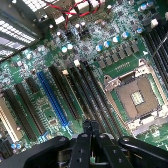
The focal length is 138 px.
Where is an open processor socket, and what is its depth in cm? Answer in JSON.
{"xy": [136, 98], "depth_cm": 20.7}
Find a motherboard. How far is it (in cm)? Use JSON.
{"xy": [114, 45], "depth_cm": 20.2}
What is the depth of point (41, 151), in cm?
8.6
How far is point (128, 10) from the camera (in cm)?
19.6
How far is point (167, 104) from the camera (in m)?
0.20
